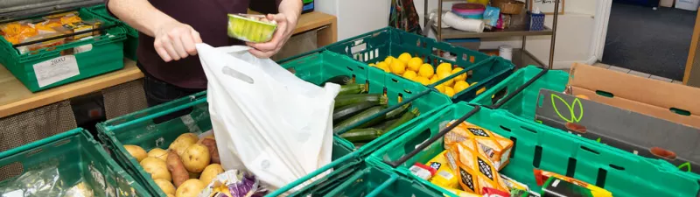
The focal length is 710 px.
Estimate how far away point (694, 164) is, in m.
1.552
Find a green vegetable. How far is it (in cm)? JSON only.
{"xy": [360, 99], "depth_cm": 195.0}
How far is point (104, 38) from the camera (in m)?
2.306
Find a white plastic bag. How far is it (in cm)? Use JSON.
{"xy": [266, 116], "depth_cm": 155.6}
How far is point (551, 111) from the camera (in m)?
1.738
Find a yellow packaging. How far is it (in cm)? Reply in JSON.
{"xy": [483, 142], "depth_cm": 164.7}
